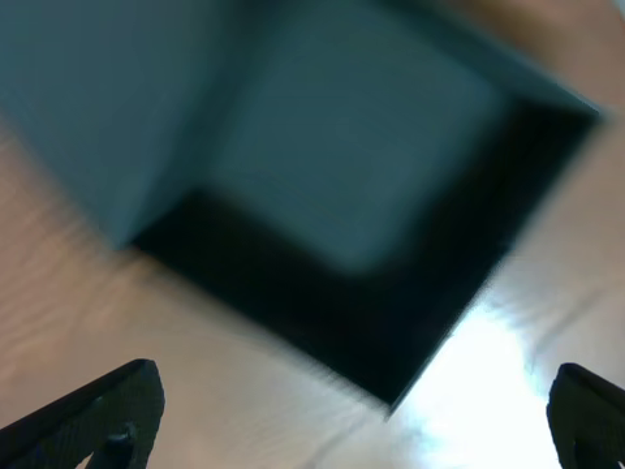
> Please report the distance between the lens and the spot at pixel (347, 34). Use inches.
10.5 inches
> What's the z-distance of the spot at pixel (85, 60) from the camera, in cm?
24.4 centimetres
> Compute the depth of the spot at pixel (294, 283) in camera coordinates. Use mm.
314 millimetres
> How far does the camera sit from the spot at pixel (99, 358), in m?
0.354 metres
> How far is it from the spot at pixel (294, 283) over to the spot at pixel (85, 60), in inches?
7.4 inches
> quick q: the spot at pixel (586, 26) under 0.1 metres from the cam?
no
